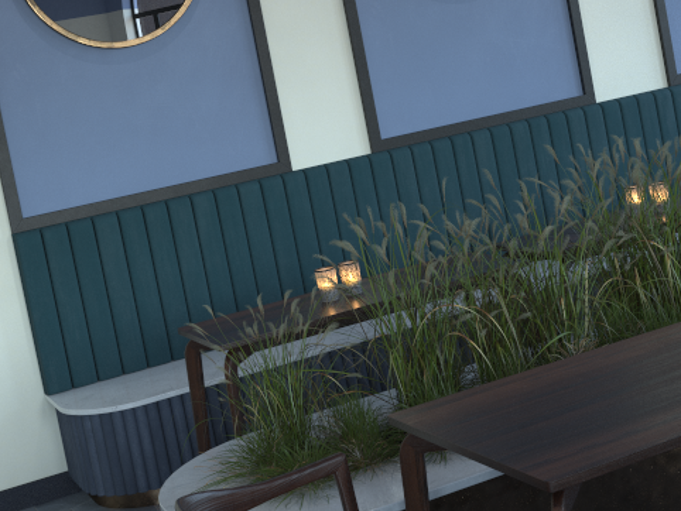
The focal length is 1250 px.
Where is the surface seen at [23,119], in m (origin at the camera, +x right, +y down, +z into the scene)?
(-1.35, -0.58, 5.28)

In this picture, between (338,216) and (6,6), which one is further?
(338,216)

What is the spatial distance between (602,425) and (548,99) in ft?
12.7

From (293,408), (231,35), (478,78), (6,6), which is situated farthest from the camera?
(478,78)

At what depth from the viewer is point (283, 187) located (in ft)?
18.7

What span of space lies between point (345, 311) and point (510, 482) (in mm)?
1100

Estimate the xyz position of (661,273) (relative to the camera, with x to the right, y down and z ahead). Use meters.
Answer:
(1.06, 0.06, 4.17)

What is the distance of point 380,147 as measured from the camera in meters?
5.95

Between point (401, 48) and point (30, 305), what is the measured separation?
2.12 m

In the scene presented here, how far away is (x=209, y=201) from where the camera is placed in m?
5.57

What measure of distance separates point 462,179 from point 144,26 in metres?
1.71

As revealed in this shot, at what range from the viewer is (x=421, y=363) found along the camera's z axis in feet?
12.3

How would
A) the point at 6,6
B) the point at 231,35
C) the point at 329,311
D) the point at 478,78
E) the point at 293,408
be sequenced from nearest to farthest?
the point at 293,408
the point at 329,311
the point at 6,6
the point at 231,35
the point at 478,78

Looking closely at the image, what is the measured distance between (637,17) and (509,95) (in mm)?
895

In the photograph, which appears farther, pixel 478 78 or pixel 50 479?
pixel 478 78

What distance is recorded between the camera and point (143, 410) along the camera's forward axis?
5006 millimetres

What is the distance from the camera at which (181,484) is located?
374cm

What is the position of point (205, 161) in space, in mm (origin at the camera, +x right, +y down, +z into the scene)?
(-608, -423, 5623)

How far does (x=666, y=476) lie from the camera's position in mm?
3664

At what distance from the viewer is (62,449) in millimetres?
5455

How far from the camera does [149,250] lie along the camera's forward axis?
17.9 ft

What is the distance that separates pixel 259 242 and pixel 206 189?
33 centimetres
